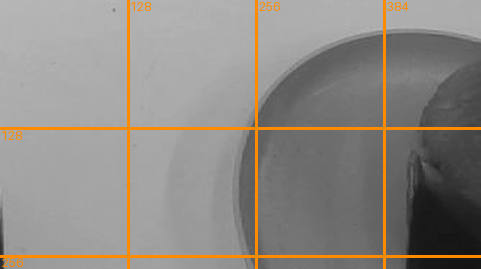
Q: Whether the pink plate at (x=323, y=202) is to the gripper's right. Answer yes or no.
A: yes
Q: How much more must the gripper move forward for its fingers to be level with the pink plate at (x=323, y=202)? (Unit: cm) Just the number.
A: 20.4
